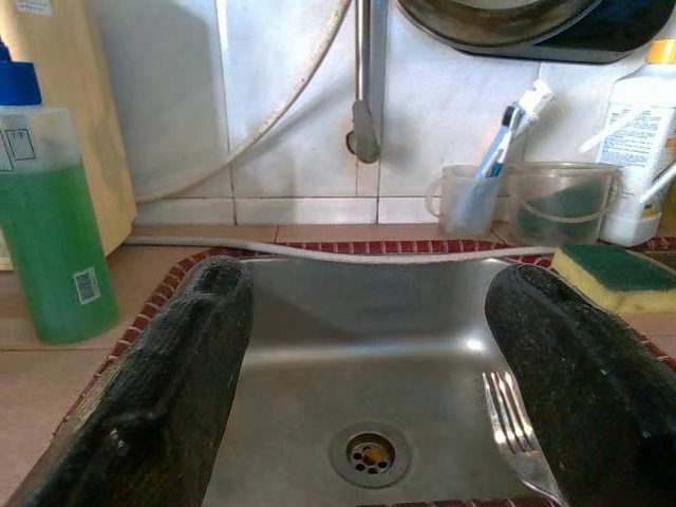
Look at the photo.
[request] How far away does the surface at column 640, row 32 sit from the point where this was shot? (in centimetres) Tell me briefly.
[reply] 47.5 cm or so.
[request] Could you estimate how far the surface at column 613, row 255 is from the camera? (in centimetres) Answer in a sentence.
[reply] It's about 43.3 cm away.
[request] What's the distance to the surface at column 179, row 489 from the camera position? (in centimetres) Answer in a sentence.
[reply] I'd say 6.4 cm.
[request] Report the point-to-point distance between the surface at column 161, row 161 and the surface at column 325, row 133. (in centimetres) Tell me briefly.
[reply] Somewhere around 21.0 cm.
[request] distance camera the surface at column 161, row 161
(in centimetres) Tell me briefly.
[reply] 53.3 cm or so.
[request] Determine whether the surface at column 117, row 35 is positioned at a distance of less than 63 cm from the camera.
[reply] yes
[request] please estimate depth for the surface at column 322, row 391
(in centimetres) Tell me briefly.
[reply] 51.6 cm, roughly.
